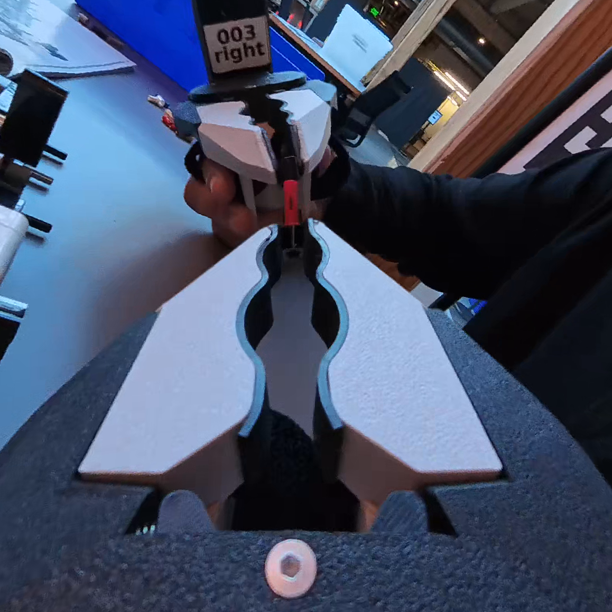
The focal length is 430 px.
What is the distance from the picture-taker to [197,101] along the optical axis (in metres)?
0.235

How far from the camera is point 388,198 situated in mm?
387

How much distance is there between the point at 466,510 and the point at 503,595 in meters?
0.012

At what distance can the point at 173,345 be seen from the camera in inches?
3.42

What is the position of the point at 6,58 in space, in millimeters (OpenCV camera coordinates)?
(-186, -155, 248)

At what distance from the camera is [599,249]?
34.1 centimetres

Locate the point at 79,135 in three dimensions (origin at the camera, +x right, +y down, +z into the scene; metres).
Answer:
(-0.155, -0.118, 0.278)

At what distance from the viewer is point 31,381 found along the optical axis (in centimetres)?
15.5

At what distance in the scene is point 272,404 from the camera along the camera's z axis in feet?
0.756

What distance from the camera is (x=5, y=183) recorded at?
0.537 feet

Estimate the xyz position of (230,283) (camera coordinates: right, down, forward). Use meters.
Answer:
(-0.019, -0.006, 0.104)

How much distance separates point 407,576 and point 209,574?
23mm

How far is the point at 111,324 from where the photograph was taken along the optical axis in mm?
194

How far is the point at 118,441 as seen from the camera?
0.070 m
